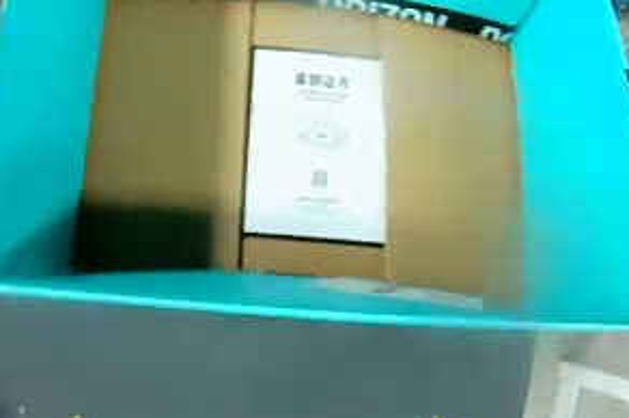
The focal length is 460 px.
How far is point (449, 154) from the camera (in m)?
0.36
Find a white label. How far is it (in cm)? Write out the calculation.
Location: (317, 136)
Edges: (248, 142), (383, 149)
Apparent size = √((383 − 248)² + (149 − 142)²) = 135 px
Actual size ≈ 11.3 cm
Distance from the camera = focal length × actual size / apparent size = 460 × 11.3 / 135 = 38.5 cm
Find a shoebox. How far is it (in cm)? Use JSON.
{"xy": [246, 115], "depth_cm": 36.4}
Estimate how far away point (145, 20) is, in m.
0.36
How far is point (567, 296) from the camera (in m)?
0.30
